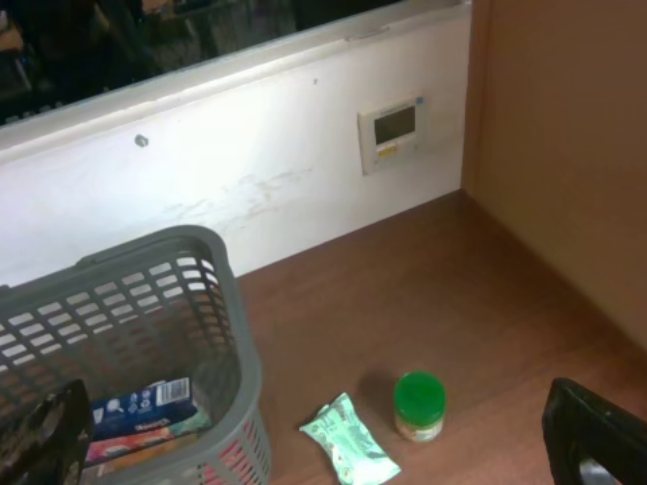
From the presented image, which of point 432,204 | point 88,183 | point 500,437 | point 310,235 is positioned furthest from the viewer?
point 432,204

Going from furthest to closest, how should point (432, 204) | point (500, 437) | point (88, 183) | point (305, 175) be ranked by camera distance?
point (432, 204), point (305, 175), point (88, 183), point (500, 437)

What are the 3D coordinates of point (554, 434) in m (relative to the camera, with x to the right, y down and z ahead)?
(0.045, 0.038, 0.085)

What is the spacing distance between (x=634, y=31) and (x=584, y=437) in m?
0.598

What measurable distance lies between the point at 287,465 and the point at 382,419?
0.146 meters

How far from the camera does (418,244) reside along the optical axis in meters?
0.857

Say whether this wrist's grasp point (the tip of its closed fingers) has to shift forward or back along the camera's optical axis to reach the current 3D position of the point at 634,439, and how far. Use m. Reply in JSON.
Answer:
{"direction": "back", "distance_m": 0.028}

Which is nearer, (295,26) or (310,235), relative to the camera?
(295,26)

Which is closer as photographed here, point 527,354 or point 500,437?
point 500,437

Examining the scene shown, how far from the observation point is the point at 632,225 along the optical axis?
23.39 inches

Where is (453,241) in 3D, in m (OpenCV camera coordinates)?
(0.252, -0.001, 0.850)

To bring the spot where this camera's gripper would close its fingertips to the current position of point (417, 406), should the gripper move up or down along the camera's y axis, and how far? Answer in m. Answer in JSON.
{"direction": "down", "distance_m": 0.171}

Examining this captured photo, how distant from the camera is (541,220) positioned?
763 mm

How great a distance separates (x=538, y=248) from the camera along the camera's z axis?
794 mm

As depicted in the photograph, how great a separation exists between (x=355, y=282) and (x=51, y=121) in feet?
1.763

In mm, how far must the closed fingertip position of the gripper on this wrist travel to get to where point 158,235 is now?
508

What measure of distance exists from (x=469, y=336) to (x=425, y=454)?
20.3cm

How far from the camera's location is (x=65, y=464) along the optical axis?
0.265 feet

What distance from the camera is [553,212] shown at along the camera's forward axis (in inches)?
28.66

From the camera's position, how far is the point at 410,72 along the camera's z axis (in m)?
0.726

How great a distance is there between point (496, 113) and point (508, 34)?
0.138 meters

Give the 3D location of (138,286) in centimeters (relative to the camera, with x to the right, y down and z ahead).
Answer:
(-24.7, 5.8, 57.9)

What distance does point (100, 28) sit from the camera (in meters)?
0.580

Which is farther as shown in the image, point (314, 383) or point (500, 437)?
point (314, 383)

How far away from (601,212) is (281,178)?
0.501 m

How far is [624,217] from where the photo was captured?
0.603m

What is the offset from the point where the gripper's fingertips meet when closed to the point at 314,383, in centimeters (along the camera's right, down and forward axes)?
(-1.3, 18.5, 58.6)
